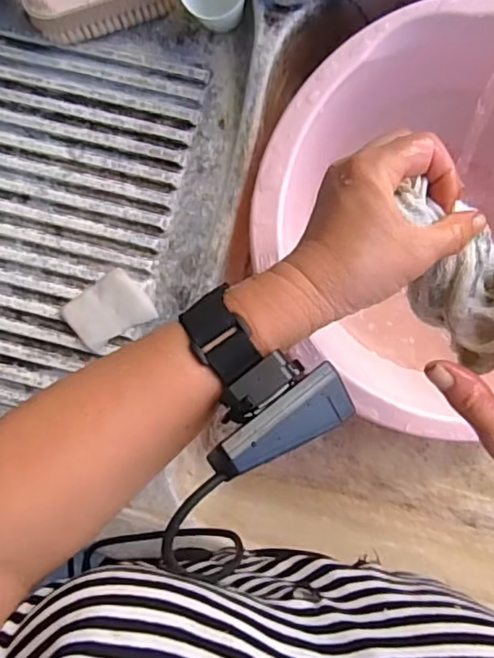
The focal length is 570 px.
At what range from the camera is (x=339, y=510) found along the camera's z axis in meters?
0.518

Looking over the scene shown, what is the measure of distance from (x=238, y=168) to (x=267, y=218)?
5.7cm

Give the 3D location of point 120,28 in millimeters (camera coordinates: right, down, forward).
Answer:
(-108, -258, 486)

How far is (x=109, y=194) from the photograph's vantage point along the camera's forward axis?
47.6cm

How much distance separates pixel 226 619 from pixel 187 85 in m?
0.406

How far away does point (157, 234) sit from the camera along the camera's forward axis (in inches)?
18.56

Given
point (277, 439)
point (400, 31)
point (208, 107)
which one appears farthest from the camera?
point (208, 107)

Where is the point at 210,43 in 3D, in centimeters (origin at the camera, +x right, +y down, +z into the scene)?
(-3.1, -24.6, 48.2)

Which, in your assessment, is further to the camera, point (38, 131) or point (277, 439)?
point (38, 131)

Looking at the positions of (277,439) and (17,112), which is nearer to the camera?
(277,439)

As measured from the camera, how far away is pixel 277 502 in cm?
51.0

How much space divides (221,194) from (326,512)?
29.4 cm

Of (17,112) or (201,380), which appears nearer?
(201,380)

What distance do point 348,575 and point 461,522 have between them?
1.016ft

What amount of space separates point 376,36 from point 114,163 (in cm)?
23.1

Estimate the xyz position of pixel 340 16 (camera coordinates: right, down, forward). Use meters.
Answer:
(0.079, -0.264, 0.467)

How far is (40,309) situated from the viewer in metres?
0.473

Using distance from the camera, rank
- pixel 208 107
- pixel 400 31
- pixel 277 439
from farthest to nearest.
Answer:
pixel 208 107, pixel 400 31, pixel 277 439

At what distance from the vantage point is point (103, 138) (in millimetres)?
480

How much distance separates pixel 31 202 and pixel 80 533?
313 millimetres

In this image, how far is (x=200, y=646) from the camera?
0.727 ft

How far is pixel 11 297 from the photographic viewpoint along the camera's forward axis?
1.564 ft

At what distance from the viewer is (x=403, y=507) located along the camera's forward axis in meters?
0.552
